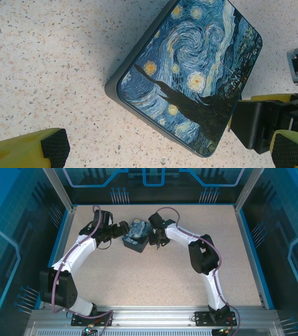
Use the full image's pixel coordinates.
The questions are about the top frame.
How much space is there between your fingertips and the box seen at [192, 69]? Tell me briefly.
It's 134 mm.

